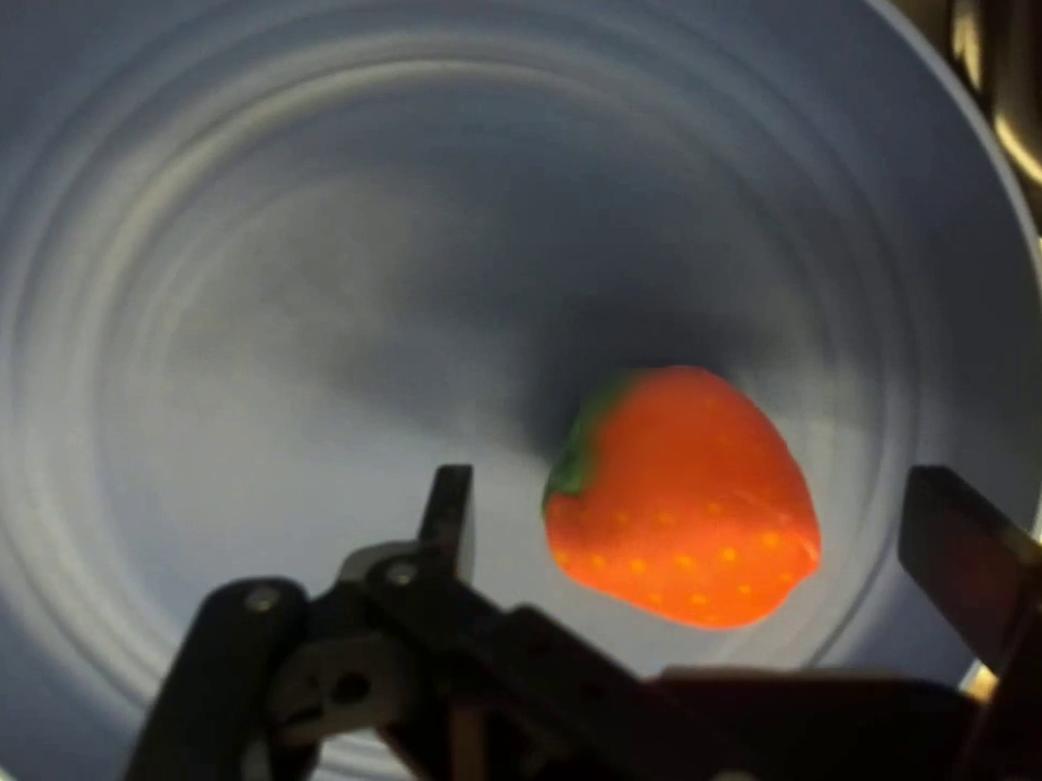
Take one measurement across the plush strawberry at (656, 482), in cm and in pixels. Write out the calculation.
True size ≈ 5.3 cm
Opposite edges: (567, 445), (821, 551)
Size in pixels = √((821 - 567)² + (551 - 445)²) = 275 px
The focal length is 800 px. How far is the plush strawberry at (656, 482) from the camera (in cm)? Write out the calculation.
Distance from the camera = focal length × true size / size in pixels = 800 × 5.3 / 275 = 15.4 cm
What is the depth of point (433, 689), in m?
0.10
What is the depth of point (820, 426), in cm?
19.7
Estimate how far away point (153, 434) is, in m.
0.19
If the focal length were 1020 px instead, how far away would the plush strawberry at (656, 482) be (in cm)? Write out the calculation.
Distance from the camera = focal length × true size / size in pixels = 1020 × 5.3 / 275 = 19.7 cm
